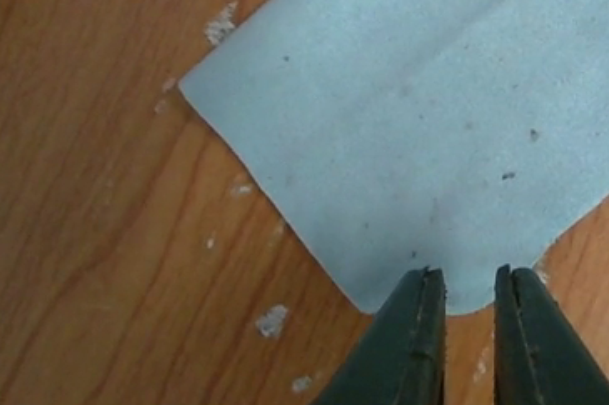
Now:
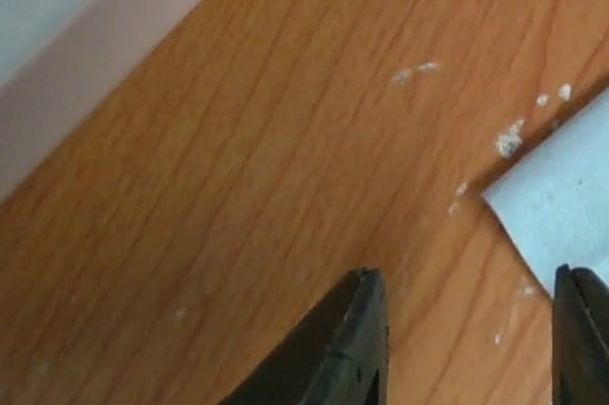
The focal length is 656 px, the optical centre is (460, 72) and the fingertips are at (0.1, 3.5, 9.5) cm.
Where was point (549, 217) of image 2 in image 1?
[257, 103]
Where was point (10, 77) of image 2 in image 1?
out of view
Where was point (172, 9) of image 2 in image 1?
out of view
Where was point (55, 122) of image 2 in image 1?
out of view
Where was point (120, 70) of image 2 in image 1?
out of view
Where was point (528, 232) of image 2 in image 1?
[233, 122]
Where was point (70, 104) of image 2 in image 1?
out of view
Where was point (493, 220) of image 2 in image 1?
[202, 115]
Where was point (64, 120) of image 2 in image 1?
out of view
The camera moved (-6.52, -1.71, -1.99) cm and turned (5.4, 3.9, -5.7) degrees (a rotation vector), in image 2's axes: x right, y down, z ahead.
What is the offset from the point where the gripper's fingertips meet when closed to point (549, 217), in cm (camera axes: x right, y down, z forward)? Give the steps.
In image 1: (257, 103)
Lens distortion: small
Corrected for the turn = (257, 103) rotated by (-5.4, -3.9, 5.7) degrees = (200, 144)
Shift in x = 200 - 549 = -349 px
Pixels from centre = 200 - 460 = -260 px
Depth = (focal length * move right - pixels from centre * move ahead) / shift = (656 * (-6.52) - (-260) * (-1.99)) / (-349) = (-4277.12 - 517.4) / (-349) = -4794.52 / (-349) = 13.7 cm
Right of the camera = (x - centre x) * depth / focal length = (549 - 460) * 13.7 / 656 = 1.9 cm
Down from the camera = (y - centre y) * depth / focal length = (217 - 72) * 13.7 / 656 = 3.0 cm
Offset = (right, down, depth) - fingertips = (1.9, 3.0, 13.7) - (0.1, 3.5, 9.5) = (1.8, -0.5, 4.2) cm
If I closed now, would that point be between the fingertips? no
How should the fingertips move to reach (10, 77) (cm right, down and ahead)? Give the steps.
In image 1: out of view, so can't triangulate
Estimated depth ≈ 9.8 cm
Right of the camera = (x - centre x) * depth / focal length = (10 - 460) * 9.8 / 656 = -6.7 cm
Down from the camera = (y - centre y) * depth / focal length = (77 - 72) * 9.8 / 656 = 0.1 cm
Offset = (right, down, depth) - fingertips = (-6.7, 0.1, 9.8) - (0.1, 3.5, 9.5) = (-6.8, -3.4, 0.3) cm
If I closed now, would that point be between the fingertips? no
